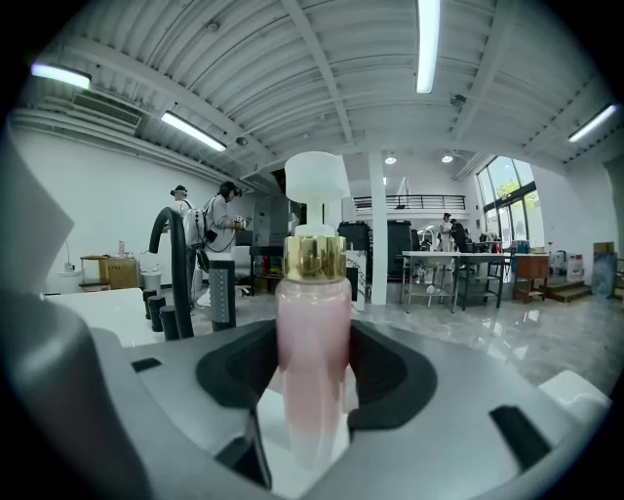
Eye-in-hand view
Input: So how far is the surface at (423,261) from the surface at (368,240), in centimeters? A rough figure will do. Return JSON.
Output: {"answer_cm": 101}
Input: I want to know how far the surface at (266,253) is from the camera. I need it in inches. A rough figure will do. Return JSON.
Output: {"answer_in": 90}
